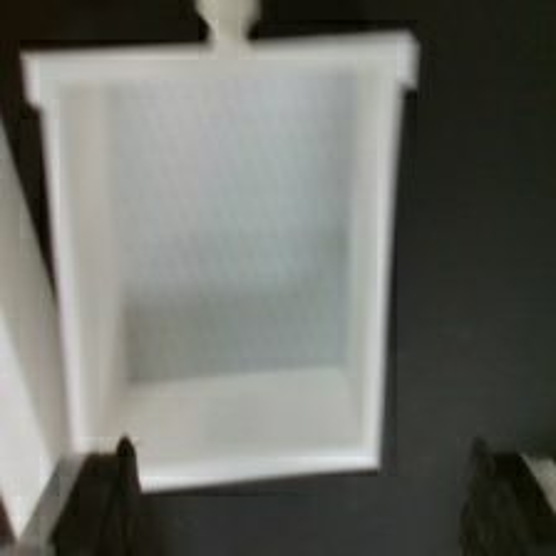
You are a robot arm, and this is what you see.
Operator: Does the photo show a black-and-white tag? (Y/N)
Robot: N
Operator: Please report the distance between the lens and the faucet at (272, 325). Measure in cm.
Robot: No faucet in view
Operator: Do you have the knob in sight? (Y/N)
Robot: Y
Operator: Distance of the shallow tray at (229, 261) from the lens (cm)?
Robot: 17
